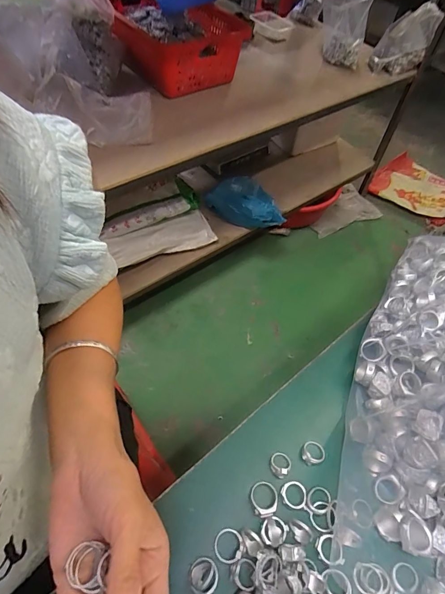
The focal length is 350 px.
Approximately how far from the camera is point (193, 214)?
3.933 feet

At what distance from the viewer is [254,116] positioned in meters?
0.978

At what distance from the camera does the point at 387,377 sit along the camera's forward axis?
37.3cm

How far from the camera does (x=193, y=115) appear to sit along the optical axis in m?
0.968

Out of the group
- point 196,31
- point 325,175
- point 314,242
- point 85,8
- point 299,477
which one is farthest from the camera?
point 314,242

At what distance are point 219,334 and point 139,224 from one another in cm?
44.9

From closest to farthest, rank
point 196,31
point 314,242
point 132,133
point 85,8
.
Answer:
point 132,133 < point 85,8 < point 196,31 < point 314,242

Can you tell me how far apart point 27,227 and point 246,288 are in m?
1.110

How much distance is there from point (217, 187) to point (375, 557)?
1153 mm

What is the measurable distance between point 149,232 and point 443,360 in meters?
0.909

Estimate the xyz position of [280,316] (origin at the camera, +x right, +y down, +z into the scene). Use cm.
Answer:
(20.8, 7.0, 124.9)

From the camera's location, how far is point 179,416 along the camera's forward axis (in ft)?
3.670

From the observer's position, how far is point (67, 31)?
0.834 metres

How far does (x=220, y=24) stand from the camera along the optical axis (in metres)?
1.014

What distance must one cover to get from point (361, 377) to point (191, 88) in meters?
1.005

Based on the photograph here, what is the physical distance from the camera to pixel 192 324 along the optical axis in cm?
119.4

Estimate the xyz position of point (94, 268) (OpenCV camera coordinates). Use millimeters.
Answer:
(-92, -21, 251)

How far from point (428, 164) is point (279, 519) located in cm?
192.3

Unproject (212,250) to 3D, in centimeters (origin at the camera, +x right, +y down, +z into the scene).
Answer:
(-3.2, -15.7, 115.8)

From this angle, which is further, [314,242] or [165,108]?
[314,242]

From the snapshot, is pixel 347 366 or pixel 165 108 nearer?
pixel 347 366

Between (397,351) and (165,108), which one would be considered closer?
(397,351)

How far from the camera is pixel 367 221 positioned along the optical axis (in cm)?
150.5
